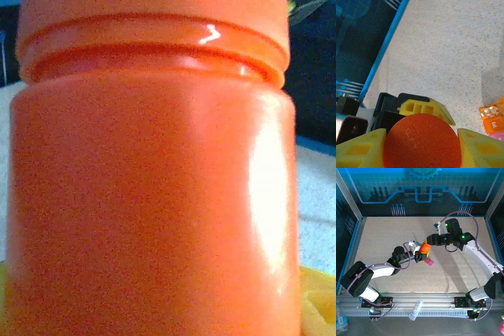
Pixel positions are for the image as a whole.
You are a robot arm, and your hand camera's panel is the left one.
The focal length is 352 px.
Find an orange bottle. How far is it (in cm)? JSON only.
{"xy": [153, 216], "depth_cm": 4.7}
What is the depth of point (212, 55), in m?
0.051
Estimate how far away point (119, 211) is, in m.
0.047
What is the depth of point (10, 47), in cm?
67.2
